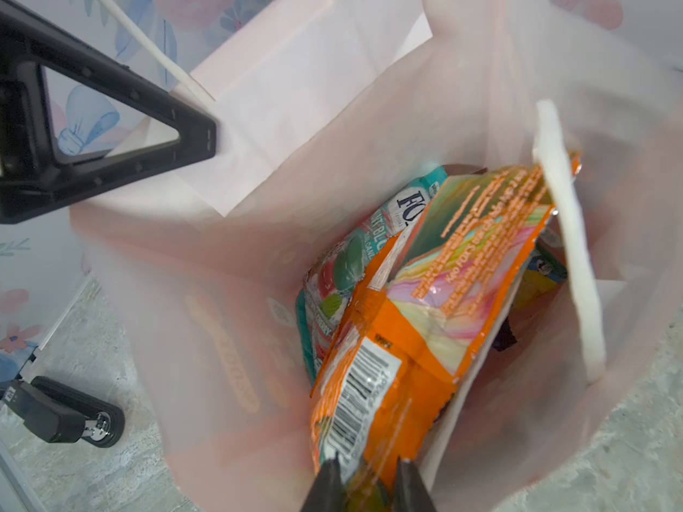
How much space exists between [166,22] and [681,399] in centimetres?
70.7

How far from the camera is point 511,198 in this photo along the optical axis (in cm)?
10.3

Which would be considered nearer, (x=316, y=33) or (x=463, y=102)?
(x=316, y=33)

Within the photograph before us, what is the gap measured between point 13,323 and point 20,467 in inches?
7.23

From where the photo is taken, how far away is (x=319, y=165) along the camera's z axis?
204 mm

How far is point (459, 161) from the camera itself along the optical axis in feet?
0.844

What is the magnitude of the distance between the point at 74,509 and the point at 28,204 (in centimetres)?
43.8

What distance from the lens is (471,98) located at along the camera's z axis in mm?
207

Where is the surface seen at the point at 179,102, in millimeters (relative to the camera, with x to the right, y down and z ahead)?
(-64, -57, 155)

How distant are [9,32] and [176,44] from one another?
19.96 inches

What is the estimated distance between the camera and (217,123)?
167 mm

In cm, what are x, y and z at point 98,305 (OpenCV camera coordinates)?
(-31.3, 6.1, 49.7)

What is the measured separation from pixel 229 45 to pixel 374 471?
0.154 metres

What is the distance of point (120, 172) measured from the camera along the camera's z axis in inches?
6.00

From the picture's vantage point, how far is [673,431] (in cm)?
26.1

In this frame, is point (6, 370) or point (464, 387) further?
point (6, 370)

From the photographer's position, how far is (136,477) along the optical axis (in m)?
0.402

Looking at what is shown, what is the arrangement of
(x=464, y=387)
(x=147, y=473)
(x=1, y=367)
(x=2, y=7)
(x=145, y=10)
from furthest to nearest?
(x=1, y=367), (x=145, y=10), (x=147, y=473), (x=2, y=7), (x=464, y=387)

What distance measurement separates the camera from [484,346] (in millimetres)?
97

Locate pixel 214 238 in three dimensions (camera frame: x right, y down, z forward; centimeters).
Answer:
(-6.7, -0.8, 20.2)

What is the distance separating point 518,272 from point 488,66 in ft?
0.436

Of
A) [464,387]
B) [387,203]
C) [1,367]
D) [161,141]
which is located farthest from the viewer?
[1,367]

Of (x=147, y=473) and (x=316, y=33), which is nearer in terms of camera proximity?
(x=316, y=33)
